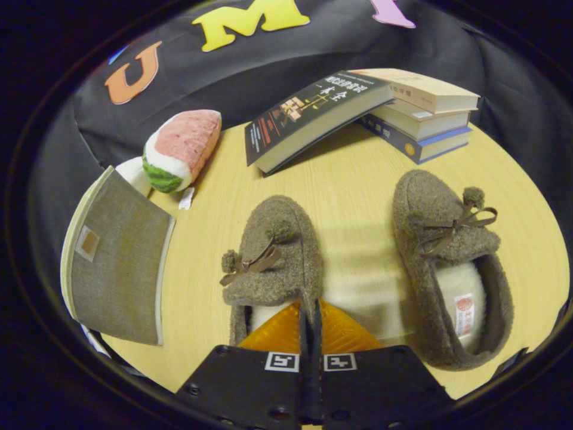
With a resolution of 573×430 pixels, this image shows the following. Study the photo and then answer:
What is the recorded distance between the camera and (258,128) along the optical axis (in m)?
0.346

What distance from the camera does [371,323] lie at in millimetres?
137

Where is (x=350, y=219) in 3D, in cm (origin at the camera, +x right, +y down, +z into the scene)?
(7.6, 0.6, 22.1)

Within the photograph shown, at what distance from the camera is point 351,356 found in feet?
0.185

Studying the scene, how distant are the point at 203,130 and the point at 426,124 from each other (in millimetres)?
441

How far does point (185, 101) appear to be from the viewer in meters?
0.494

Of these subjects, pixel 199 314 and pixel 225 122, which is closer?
pixel 199 314

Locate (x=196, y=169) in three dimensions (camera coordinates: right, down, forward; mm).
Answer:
(-186, -102, 348)

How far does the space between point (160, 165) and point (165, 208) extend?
0.435 ft

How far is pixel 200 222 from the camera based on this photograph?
1.008ft

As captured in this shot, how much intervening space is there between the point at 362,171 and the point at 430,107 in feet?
0.549

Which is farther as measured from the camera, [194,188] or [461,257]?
[194,188]

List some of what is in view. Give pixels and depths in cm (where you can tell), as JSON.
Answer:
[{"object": "wooden table", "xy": [348, 179], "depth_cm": 26.5}, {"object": "grey fabric storage box", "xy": [116, 263]}, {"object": "dark-covered book", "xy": [313, 116], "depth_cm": 25.5}, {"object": "plush watermelon slice", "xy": [181, 149], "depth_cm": 31.5}]

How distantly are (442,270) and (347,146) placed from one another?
0.924ft

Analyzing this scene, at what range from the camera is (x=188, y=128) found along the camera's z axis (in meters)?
0.343

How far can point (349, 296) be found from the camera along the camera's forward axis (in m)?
0.163

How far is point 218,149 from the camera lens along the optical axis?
46.0 cm

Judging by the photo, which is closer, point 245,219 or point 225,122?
point 245,219
